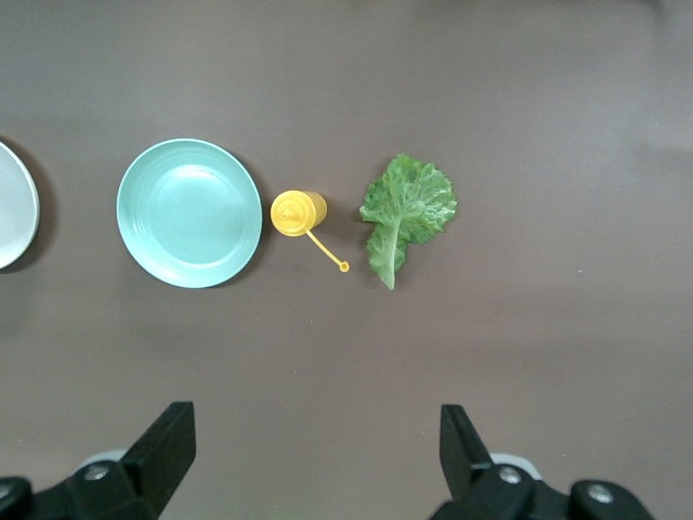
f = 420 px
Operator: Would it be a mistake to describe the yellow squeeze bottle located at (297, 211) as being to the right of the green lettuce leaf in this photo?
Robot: yes
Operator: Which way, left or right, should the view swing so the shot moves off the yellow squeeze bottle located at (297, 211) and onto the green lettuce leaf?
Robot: right
